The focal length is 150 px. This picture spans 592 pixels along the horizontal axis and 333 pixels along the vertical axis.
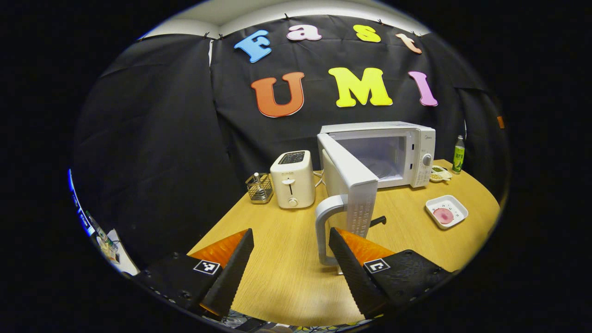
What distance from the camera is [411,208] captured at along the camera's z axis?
12.73 inches

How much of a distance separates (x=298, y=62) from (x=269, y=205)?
2.785 feet

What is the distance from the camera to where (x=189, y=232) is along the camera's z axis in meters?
0.577

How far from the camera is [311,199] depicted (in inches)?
17.61

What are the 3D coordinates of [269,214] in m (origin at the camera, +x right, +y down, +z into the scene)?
(-0.079, 0.162, 0.438)

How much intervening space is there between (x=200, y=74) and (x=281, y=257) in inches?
42.34

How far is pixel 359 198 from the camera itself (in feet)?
0.407

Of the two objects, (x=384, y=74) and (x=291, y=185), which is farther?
(x=384, y=74)

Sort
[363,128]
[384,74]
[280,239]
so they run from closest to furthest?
[280,239]
[363,128]
[384,74]

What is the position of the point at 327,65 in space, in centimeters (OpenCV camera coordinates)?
(18.5, -66.1, 62.2)

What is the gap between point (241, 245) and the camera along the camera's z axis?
10.6 centimetres

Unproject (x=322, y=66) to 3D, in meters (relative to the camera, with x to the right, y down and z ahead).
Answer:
(0.153, -0.648, 0.629)

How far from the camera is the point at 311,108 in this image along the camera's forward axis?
720mm

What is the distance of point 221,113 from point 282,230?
0.784 meters

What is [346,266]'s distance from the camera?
0.087 metres

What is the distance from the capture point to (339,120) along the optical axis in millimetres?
726

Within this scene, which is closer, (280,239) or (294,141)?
(280,239)

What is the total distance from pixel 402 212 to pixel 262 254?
39.1 centimetres

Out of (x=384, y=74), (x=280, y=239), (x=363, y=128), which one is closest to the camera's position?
(x=280, y=239)

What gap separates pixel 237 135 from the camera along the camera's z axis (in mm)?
784

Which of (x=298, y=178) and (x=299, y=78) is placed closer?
(x=298, y=178)

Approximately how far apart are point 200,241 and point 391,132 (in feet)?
2.216

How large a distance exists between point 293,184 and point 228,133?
604 mm
